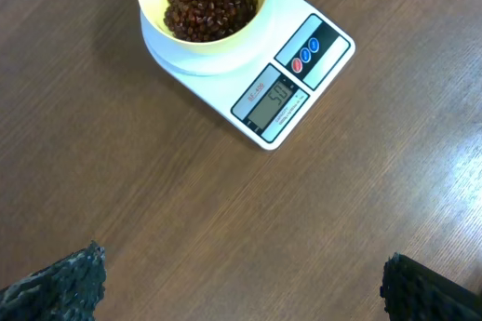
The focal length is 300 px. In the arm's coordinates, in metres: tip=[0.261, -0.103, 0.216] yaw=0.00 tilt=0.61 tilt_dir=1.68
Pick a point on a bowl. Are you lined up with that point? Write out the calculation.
Bowl: pixel (245, 35)
Spot straight below the gripper: (263, 225)
Gap right in the picture ~ -0.016 m
Gap up in the picture ~ 0.176 m
Picture right, in the arm's axes = (cos(yaw), sin(yaw)) = (cos(0.00), sin(0.00)) = (1.000, 0.000)
Picture up, in the arm's axes = (-sin(yaw), cos(yaw)) = (0.000, 1.000)
Move = gap right * picture right + gap up * picture up = -0.016 * (1.000, 0.000) + 0.176 * (0.000, 1.000) = (-0.016, 0.176) m
Target = tip + move = (0.261, -0.103) + (-0.016, 0.176) = (0.245, 0.073) m
Length of the move = sqrt((-0.016)**2 + 0.176**2) = 0.177 m
Lined up (within 0.02 m)? 0.177 >= 0.02, so no
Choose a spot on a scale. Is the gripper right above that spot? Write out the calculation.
Scale: pixel (261, 82)
Spot straight below the gripper: (263, 225)
Gap right in the picture ~ -0.001 m
Gap up in the picture ~ 0.149 m
Picture right, in the arm's axes = (cos(yaw), sin(yaw)) = (cos(0.00), sin(0.00)) = (1.000, 0.000)
Picture up, in the arm's axes = (-sin(yaw), cos(yaw)) = (0.000, 1.000)
Move = gap right * picture right + gap up * picture up = -0.001 * (1.000, 0.000) + 0.149 * (0.000, 1.000) = (-0.001, 0.149) m
Target = tip + move = (0.261, -0.103) + (-0.001, 0.149) = (0.260, 0.046) m
Length of the move = sqrt((-0.001)**2 + 0.149**2) = 0.149 m
Lined up (within 0.02 m)? 0.149 >= 0.02, so no
